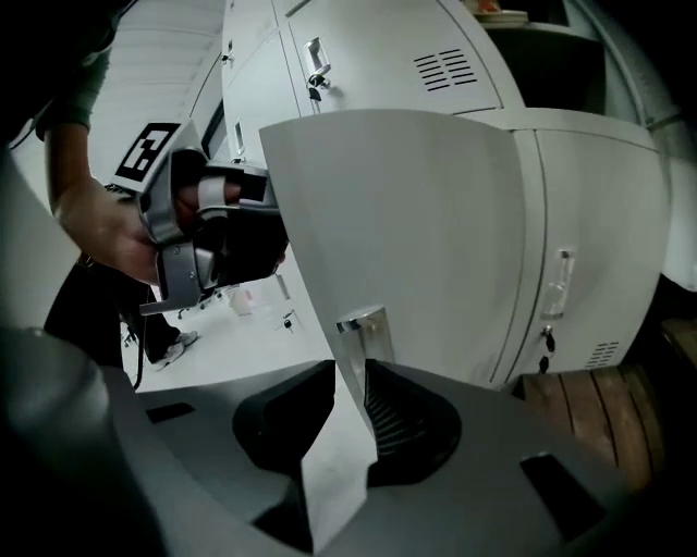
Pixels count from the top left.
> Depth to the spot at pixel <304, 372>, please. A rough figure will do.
8 cm
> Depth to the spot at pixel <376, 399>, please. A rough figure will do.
9 cm
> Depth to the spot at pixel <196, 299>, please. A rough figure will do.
10 cm
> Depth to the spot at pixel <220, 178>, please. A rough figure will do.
9 cm
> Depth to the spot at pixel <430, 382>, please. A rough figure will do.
7 cm
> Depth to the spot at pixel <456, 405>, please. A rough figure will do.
5 cm
